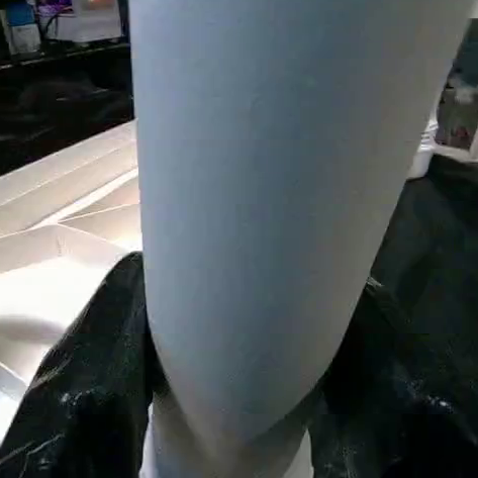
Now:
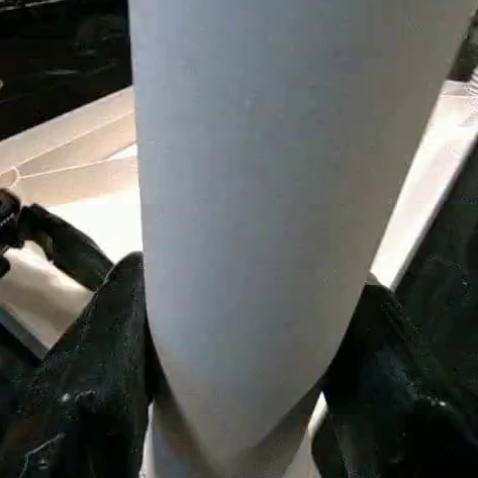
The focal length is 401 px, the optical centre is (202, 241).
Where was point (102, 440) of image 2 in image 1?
on the gripper
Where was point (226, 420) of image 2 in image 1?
moved
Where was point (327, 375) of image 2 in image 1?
on the gripper
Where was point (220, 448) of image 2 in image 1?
moved
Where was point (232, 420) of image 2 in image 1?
moved
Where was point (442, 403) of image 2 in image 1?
on the gripper
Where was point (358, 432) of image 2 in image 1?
on the gripper
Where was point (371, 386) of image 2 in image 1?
on the gripper
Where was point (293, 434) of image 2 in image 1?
on the gripper
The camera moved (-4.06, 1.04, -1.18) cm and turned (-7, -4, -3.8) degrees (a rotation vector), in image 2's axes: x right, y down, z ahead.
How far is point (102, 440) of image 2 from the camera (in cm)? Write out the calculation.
Match in image 1: it moves with the camera, so can't triangulate
Depth by eye ~ 5.7 cm
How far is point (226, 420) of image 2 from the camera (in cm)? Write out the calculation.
Match in image 1: it moved, so can't triangulate
Depth by eye ~ 7.2 cm
